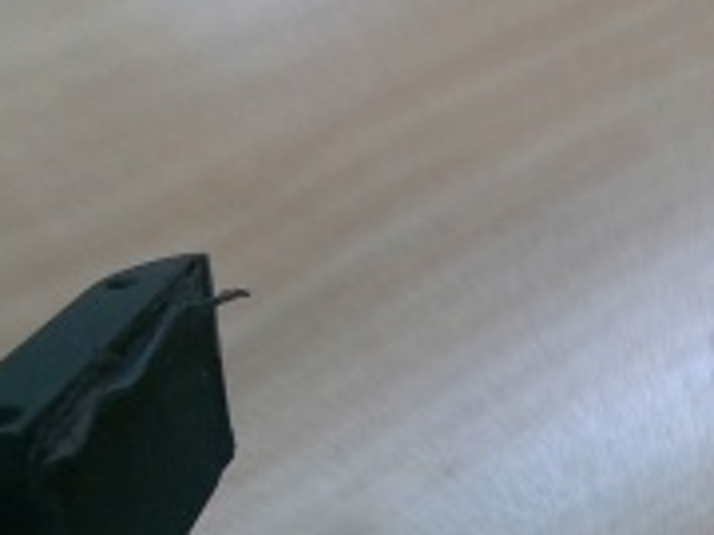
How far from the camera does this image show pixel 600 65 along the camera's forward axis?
0.584 ft

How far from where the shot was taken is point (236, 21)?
0.200 metres

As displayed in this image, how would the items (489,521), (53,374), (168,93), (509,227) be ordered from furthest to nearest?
(168,93) > (509,227) > (489,521) > (53,374)

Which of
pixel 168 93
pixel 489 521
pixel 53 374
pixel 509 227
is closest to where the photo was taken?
pixel 53 374

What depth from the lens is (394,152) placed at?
173 mm

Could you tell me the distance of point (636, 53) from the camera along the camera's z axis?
0.586 ft

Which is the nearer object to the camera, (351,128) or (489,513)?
(489,513)

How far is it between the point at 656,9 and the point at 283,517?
5.22 inches

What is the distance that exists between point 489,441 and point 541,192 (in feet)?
0.169

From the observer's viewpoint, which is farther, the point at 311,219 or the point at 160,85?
the point at 160,85

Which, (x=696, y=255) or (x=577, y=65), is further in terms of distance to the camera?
(x=577, y=65)

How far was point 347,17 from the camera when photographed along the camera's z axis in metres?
0.196

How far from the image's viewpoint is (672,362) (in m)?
0.139

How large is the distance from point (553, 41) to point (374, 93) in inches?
1.58

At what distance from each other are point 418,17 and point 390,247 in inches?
2.40

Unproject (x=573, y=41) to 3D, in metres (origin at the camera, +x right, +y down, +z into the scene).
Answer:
(0.047, -0.049, 0.183)

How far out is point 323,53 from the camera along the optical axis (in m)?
0.190

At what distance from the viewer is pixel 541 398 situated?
140 millimetres

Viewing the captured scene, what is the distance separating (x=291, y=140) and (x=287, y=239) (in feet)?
0.079

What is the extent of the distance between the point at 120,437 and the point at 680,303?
0.101 m

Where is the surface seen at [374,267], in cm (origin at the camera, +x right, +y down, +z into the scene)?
(0.4, 0.0, 15.9)

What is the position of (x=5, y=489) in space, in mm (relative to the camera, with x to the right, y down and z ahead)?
(-27, 17, 71)

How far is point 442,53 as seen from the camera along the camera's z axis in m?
0.186
